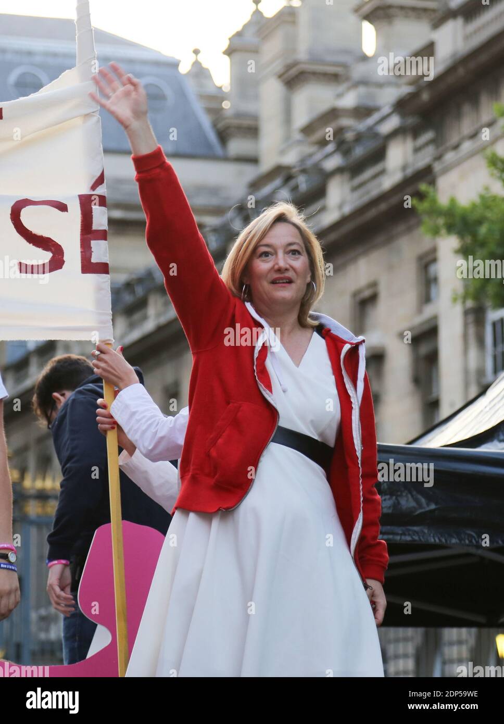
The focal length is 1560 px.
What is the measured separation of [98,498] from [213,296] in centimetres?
165

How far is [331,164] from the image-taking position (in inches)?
1396

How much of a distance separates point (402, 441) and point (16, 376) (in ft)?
86.9

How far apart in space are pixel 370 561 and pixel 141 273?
4125 cm

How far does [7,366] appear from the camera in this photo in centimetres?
5469

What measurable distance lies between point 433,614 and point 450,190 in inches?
860

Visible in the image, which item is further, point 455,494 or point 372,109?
point 372,109

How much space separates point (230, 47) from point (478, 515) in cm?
4699

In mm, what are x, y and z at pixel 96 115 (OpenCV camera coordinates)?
(-579, -917, 5824)

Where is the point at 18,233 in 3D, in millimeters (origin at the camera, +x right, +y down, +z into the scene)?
(-872, -479, 5832)

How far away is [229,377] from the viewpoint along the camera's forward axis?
4.78 m

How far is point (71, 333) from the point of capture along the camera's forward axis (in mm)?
5723

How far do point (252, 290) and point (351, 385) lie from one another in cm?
45

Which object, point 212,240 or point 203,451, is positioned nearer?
point 203,451

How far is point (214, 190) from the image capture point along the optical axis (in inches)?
2044

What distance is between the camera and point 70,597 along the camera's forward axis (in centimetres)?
615

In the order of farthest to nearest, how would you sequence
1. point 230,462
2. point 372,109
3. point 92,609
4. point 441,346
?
point 372,109, point 441,346, point 92,609, point 230,462

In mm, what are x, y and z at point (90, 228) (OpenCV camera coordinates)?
(-595, -493, 5766)

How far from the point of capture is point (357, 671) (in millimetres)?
4516

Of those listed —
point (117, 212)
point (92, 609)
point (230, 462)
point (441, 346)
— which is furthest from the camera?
point (117, 212)

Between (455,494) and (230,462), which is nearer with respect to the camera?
(230,462)

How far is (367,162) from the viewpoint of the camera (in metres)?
32.7

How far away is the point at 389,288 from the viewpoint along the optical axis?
31.2 meters
